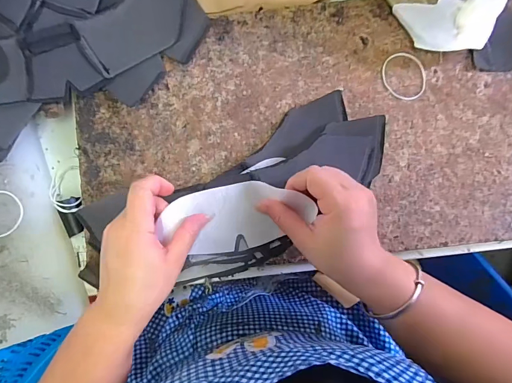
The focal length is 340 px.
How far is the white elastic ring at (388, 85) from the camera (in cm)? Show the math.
Endpoints: (403, 51), (403, 102)
Actual size ~ 5.8 cm
Size in pixels = 102 - 51 = 51 px
Depth = focal length * actual size / size in pixels = 340 * 5.8 / 51 = 38.7 cm
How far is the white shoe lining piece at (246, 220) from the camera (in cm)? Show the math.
Endpoints: (156, 234), (314, 202)
Actual size ~ 15.2 cm
Size in pixels = sqrt((314 - 156)**2 + (234 - 202)**2) = 161 px
Depth = focal length * actual size / size in pixels = 340 * 15.2 / 161 = 32.1 cm
